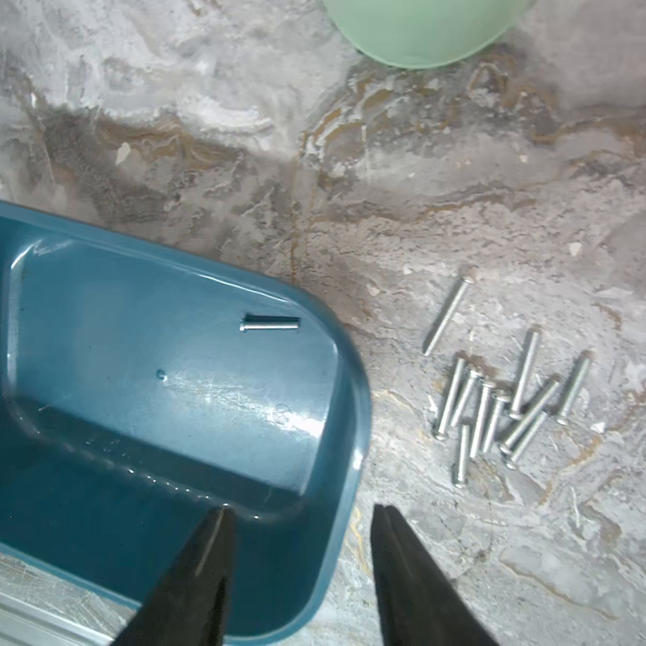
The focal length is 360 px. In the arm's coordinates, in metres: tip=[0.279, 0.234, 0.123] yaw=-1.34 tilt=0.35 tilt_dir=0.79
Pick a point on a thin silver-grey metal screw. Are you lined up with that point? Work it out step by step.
Thin silver-grey metal screw: at (579, 373)
Where the gripper would land: (346, 381)
Offset right in the picture: about 0.115 m
Offset up in the picture: about 0.012 m
Picture right, in the arm's axes = (cos(yaw), sin(yaw)) = (cos(-1.34), sin(-1.34)) = (0.229, -0.973)
Picture up, in the arm's axes = (-sin(yaw), cos(yaw)) = (0.973, 0.229)
Move = offset right * picture right + offset up * picture up = 0.115 * (0.229, -0.973) + 0.012 * (0.973, 0.229) = (0.038, -0.109) m
Goal = tip + move = (0.279, 0.234) + (0.038, -0.109) = (0.317, 0.125) m
Distance to move = sqrt(0.038^2 + (-0.109)^2) = 0.115 m
Lined up (within 0.02 m)? 0.115 >= 0.02, so no
